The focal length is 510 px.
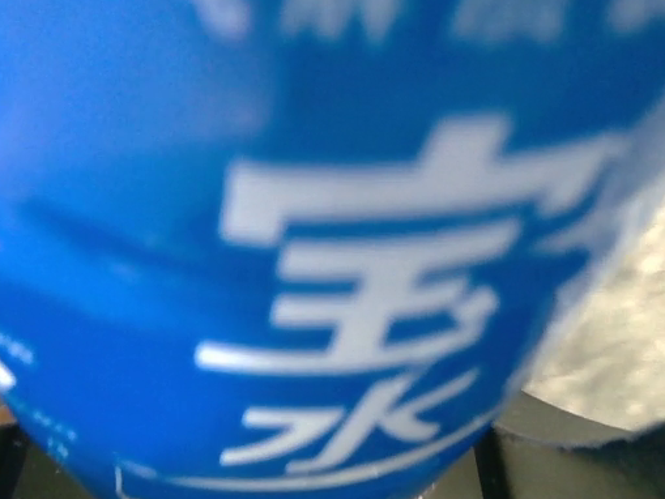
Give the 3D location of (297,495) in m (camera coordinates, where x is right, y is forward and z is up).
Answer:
(-0.004, 0.062, -0.030)

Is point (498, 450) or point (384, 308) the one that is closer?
point (384, 308)

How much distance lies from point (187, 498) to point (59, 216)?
0.130 feet

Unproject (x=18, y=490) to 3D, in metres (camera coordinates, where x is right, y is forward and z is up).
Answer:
(-0.041, 0.064, -0.032)

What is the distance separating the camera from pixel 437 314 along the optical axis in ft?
0.16

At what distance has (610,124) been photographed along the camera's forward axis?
4.4cm

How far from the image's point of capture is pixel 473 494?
0.08 m

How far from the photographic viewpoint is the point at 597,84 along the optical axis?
41 millimetres

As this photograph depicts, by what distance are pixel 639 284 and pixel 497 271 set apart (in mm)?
192

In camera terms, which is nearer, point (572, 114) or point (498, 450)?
point (572, 114)

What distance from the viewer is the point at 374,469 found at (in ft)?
0.20

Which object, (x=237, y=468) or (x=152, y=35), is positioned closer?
(x=152, y=35)

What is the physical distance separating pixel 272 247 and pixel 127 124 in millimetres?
15

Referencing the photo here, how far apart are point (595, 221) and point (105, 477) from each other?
0.06 meters

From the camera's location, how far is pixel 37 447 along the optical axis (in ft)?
0.22

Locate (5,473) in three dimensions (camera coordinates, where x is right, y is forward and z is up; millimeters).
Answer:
(-43, 64, -29)

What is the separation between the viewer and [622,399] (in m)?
0.20

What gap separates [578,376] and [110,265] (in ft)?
0.68

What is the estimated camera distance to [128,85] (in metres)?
0.04

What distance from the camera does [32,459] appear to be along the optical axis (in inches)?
2.63

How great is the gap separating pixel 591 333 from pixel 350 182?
200 millimetres
